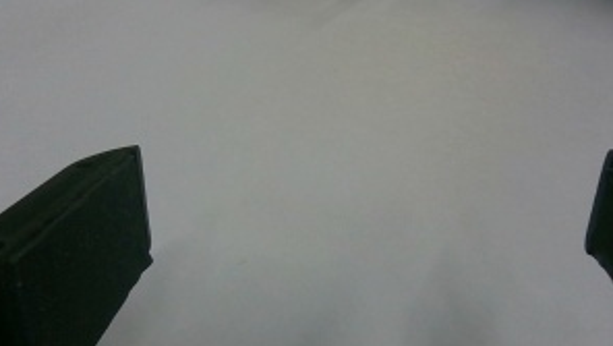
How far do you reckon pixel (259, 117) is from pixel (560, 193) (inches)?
I get 5.5 in.
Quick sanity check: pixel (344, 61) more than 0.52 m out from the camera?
no
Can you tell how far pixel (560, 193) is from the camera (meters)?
That's 0.190 m.
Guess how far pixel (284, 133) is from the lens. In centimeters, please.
Close to 21.0 cm.
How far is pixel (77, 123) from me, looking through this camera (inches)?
Close to 8.2 in.
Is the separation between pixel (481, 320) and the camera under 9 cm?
no
